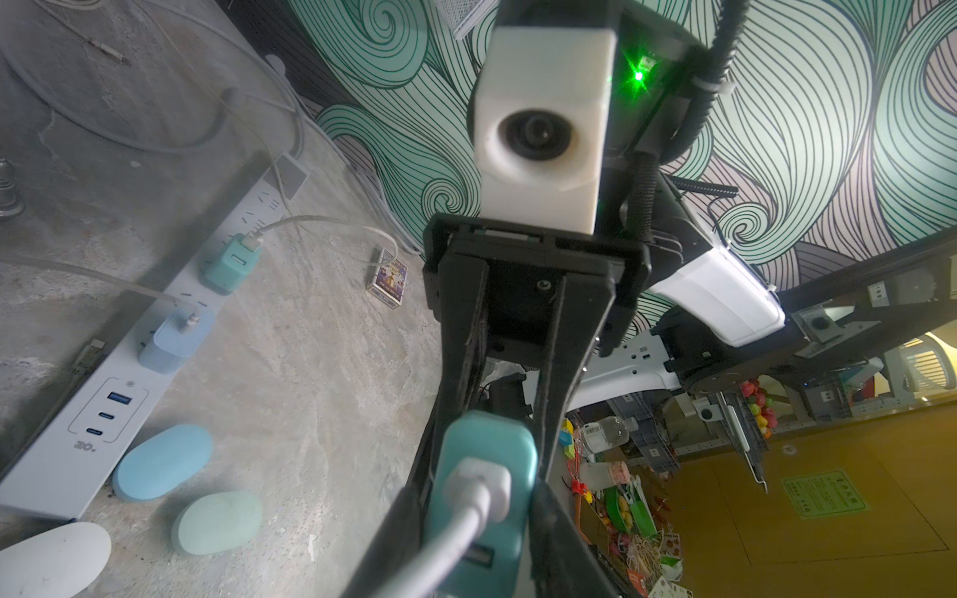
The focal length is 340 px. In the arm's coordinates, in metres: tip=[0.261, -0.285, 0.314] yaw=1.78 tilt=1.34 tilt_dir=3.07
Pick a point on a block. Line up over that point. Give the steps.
Block: pixel (450, 461)
Where the gripper would land: (472, 494)
Error right in the image ≈ -0.011 m
Error up in the image ≈ 0.004 m
Image right, in the arm's axes = (cos(yaw), sin(yaw)) = (cos(1.78), sin(1.78)) = (-0.208, 0.978)
Image up, in the arm's axes = (-sin(yaw), cos(yaw)) = (-0.978, -0.208)
Move = error right × image right + error up × image up = -0.011 × (-0.208, 0.978) + 0.004 × (-0.978, -0.208) = (-0.002, -0.012) m
New position = tip + move = (0.261, -0.285) + (-0.002, -0.012) = (0.259, -0.297) m
Length of the move = √((-0.002)² + (-0.012)²) = 0.012 m
Lined up already (within 0.02 m)? 0.012 < 0.02, so yes
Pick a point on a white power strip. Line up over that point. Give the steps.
White power strip: pixel (104, 413)
Where the gripper would land: (472, 494)
Error right in the image ≈ -0.083 m
Error up in the image ≈ 0.081 m
Image right, in the arm's axes = (cos(yaw), sin(yaw)) = (cos(1.78), sin(1.78)) = (-0.208, 0.978)
Image up, in the arm's axes = (-sin(yaw), cos(yaw)) = (-0.978, -0.208)
Move = error right × image right + error up × image up = -0.083 × (-0.208, 0.978) + 0.081 × (-0.978, -0.208) = (-0.062, -0.098) m
New position = tip + move = (0.261, -0.285) + (-0.062, -0.098) = (0.199, -0.383) m
Length of the move = √((-0.062)² + (-0.098)²) = 0.116 m
Lined up already (within 0.02 m)? 0.116 ≥ 0.02, so no
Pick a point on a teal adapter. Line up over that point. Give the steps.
Teal adapter: pixel (231, 267)
Where the gripper would land: (472, 494)
Error right in the image ≈ -0.070 m
Error up in the image ≈ 0.203 m
Image right, in the arm's axes = (cos(yaw), sin(yaw)) = (cos(1.78), sin(1.78)) = (-0.208, 0.978)
Image up, in the arm's axes = (-sin(yaw), cos(yaw)) = (-0.978, -0.208)
Move = error right × image right + error up × image up = -0.070 × (-0.208, 0.978) + 0.203 × (-0.978, -0.208) = (-0.184, -0.111) m
New position = tip + move = (0.261, -0.285) + (-0.184, -0.111) = (0.077, -0.396) m
Length of the move = √((-0.184)² + (-0.111)²) = 0.215 m
Lined up already (within 0.02 m)? 0.215 ≥ 0.02, so no
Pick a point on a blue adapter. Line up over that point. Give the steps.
Blue adapter: pixel (176, 341)
Where the gripper would land: (472, 494)
Error right in the image ≈ -0.073 m
Error up in the image ≈ 0.125 m
Image right, in the arm's axes = (cos(yaw), sin(yaw)) = (cos(1.78), sin(1.78)) = (-0.208, 0.978)
Image up, in the arm's axes = (-sin(yaw), cos(yaw)) = (-0.978, -0.208)
Move = error right × image right + error up × image up = -0.073 × (-0.208, 0.978) + 0.125 × (-0.978, -0.208) = (-0.107, -0.097) m
New position = tip + move = (0.261, -0.285) + (-0.107, -0.097) = (0.154, -0.382) m
Length of the move = √((-0.107)² + (-0.097)²) = 0.144 m
Lined up already (within 0.02 m)? 0.144 ≥ 0.02, so no
